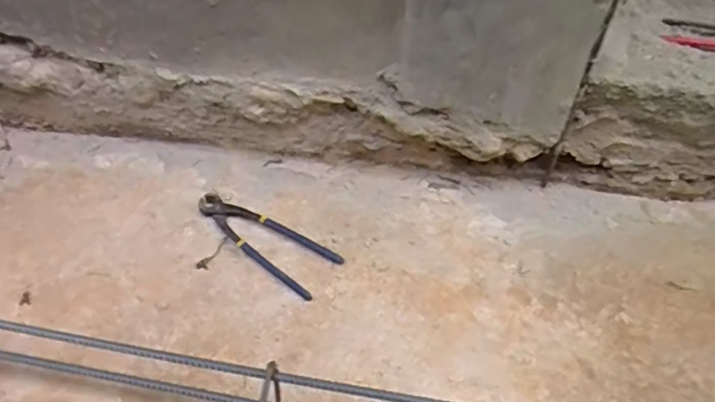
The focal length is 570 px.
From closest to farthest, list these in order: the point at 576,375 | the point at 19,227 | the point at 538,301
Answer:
the point at 576,375 < the point at 538,301 < the point at 19,227

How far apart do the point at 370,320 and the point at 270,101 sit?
1.039 feet

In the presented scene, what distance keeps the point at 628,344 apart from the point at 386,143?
1.281ft

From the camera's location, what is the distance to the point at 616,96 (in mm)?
696

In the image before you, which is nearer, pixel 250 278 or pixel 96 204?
pixel 250 278

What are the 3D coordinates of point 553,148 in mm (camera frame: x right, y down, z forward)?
(260, -70, 761)

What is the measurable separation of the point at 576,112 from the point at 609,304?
0.784ft

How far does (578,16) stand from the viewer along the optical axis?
604 millimetres

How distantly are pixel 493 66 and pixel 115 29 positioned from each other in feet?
1.558

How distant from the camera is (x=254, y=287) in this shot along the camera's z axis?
27.68 inches

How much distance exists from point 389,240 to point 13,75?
1.886 ft

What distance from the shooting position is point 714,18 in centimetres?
73.6

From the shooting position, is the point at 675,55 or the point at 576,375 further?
the point at 675,55

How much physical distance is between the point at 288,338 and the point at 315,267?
0.331ft

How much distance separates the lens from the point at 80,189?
815 millimetres

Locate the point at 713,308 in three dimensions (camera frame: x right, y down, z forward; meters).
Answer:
(0.419, 0.127, 0.676)

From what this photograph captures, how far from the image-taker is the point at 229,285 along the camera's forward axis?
2.323ft

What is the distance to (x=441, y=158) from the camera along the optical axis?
80.8cm

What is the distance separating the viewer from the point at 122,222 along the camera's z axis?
77.8cm

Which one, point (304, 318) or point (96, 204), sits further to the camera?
point (96, 204)

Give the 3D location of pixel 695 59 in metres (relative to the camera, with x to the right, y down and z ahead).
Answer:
(0.409, -0.171, 0.694)

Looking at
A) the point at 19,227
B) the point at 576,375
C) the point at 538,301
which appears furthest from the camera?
the point at 19,227
